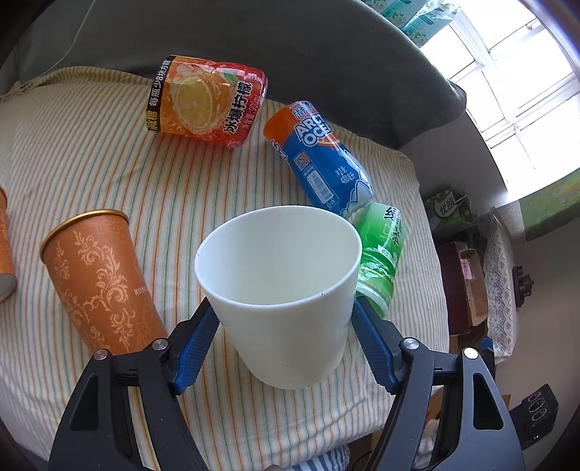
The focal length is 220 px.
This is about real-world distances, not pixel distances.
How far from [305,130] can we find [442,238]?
71.0cm

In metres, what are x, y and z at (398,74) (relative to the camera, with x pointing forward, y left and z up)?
(0.241, -0.175, 0.259)

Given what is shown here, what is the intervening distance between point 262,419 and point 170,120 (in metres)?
0.258

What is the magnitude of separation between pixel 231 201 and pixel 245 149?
0.220 ft

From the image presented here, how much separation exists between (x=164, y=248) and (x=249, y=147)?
5.43 inches

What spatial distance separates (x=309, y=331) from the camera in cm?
8.0

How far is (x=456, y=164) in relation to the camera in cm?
44.4

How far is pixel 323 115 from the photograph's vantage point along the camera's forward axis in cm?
33.5

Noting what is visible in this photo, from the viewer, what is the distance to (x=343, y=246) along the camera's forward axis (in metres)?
0.106

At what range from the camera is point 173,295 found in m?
0.148

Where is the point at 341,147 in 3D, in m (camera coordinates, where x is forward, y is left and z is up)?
(0.194, -0.053, 0.088)

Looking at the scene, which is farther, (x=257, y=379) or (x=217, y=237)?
(x=257, y=379)

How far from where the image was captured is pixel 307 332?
0.263ft

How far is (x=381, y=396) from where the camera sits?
19.8 centimetres

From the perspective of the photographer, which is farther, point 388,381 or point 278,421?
point 278,421

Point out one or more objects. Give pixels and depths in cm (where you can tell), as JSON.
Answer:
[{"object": "orange drink bottle", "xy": [207, 100], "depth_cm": 13.9}, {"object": "orange patterned cup", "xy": [98, 279], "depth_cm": 8.1}, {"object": "green bottle", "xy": [381, 254], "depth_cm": 17.6}, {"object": "striped cushion", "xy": [91, 163]}, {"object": "blue bottle", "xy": [321, 159], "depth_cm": 18.9}, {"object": "plain white cup", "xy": [286, 319], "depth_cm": 7.3}]

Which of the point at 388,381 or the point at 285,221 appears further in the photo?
the point at 285,221

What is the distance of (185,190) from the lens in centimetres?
17.8
